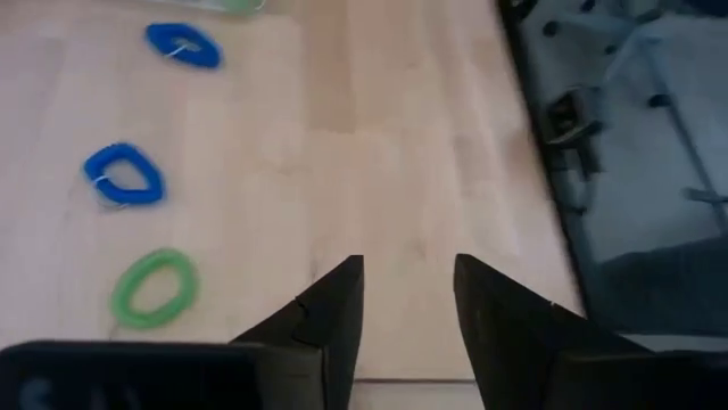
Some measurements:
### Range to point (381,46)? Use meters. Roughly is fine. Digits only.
0.38

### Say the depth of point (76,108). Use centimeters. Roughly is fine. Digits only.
27

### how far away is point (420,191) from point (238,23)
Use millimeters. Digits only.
232

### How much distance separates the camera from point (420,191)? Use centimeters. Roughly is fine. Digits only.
32

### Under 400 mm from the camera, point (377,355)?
Yes.

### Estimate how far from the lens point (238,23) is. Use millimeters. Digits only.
343

